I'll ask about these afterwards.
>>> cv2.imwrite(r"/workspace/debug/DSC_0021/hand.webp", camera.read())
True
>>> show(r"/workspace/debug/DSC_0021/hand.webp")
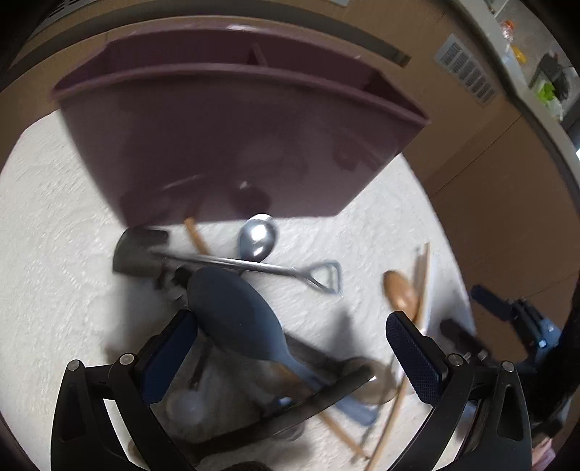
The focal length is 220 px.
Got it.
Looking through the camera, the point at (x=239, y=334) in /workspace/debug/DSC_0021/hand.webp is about 9.2 centimetres away.
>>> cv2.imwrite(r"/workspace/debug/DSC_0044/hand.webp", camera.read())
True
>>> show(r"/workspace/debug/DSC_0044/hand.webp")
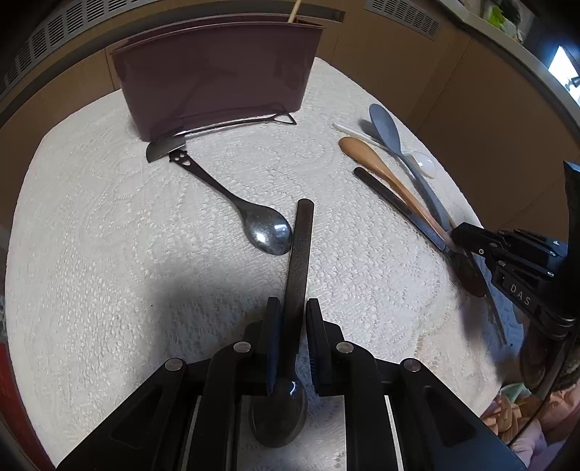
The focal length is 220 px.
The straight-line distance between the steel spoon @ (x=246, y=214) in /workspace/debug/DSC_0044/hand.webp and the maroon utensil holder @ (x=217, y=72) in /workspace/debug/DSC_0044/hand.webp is 14.2 centimetres.
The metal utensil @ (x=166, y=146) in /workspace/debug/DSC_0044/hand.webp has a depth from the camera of 18.5 centimetres.
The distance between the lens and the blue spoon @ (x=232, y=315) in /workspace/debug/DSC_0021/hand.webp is 9.0 centimetres.
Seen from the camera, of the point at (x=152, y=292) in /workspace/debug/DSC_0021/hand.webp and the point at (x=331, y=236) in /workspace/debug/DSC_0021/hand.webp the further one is the point at (x=331, y=236) in /workspace/debug/DSC_0021/hand.webp.
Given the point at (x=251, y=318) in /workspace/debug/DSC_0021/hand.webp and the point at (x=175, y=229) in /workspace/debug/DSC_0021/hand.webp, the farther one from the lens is the point at (x=175, y=229) in /workspace/debug/DSC_0021/hand.webp.
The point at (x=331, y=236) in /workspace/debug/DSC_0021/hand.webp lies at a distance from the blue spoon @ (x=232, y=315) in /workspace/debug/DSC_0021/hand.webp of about 10.2 centimetres.
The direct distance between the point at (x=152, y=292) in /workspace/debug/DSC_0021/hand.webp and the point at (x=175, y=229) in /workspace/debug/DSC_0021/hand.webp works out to 4.1 centimetres.
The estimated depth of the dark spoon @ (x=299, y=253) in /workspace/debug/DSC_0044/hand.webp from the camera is 15.2 centimetres.
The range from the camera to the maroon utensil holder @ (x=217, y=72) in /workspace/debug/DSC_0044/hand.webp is 15.5 centimetres.
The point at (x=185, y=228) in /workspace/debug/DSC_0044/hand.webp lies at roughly 15.4 centimetres from the camera.
